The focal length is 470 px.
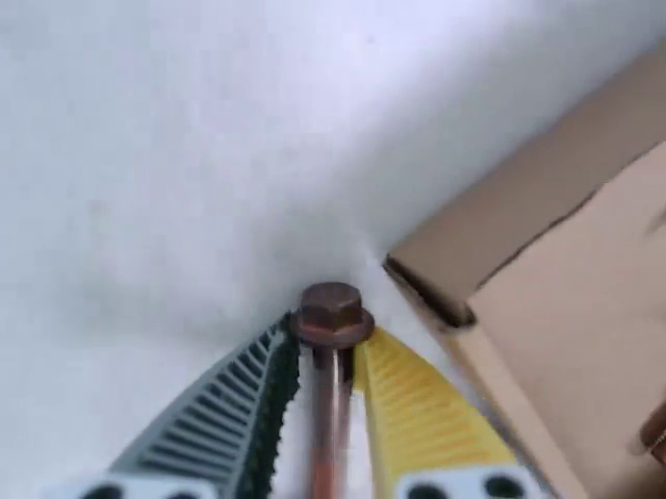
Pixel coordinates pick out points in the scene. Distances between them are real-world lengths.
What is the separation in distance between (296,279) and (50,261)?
60 mm

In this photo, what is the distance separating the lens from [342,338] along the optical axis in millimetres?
112

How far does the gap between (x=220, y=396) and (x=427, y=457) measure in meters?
0.042

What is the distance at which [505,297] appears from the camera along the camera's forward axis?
0.141 m

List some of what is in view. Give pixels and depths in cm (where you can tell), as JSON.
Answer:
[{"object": "cardboard box", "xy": [500, 261]}, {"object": "coppery scrap", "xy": [656, 438]}, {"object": "bolt", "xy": [331, 315], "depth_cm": 11.1}]

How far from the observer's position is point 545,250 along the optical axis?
0.457 feet

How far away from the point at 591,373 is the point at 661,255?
1.70 inches

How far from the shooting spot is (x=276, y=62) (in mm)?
115

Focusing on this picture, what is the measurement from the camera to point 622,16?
126 mm

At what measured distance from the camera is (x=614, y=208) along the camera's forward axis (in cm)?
13.9

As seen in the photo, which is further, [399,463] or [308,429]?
[308,429]

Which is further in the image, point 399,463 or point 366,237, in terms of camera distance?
point 366,237

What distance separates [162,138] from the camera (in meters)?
0.113

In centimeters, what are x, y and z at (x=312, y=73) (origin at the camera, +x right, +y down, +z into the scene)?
(-0.5, -4.4, 11.7)

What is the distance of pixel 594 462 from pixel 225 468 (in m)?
0.142

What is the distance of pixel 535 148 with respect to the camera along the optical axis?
0.129 meters

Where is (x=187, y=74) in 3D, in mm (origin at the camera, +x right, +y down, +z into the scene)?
(-35, -42, 112)
